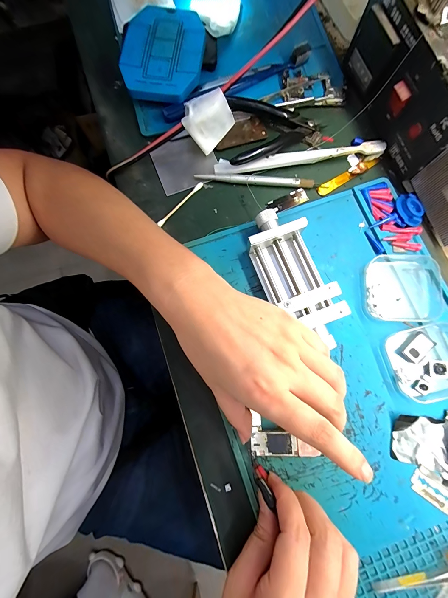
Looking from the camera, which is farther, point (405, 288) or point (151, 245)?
point (405, 288)

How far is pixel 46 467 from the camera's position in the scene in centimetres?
26.3

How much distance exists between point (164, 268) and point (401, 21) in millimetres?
292

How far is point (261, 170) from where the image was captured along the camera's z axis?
271 mm

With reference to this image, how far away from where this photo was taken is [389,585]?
7.74 inches

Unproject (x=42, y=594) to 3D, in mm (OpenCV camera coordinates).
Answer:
(-531, 863, 734)

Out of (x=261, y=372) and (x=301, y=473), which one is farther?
(x=301, y=473)

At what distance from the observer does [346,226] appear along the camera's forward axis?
0.263m

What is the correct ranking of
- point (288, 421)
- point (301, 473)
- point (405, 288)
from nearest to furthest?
point (288, 421) < point (301, 473) < point (405, 288)

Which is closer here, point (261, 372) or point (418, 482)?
point (261, 372)

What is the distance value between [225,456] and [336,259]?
0.707ft

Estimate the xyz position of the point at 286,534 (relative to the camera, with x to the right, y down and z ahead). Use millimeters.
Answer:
(42, 160, 170)

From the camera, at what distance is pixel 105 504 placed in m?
0.403

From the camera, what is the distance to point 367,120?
27.8 centimetres

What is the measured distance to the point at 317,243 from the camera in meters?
0.260

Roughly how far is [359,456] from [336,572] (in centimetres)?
7.5

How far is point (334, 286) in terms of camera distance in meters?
0.219

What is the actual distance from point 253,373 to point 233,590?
0.513 feet

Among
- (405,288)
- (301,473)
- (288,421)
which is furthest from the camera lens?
(405,288)

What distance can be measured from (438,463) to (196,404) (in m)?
0.218

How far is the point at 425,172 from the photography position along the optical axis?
0.247 metres

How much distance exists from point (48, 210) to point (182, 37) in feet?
0.806

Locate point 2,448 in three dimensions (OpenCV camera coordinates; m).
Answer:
(-0.183, 0.124, 0.207)
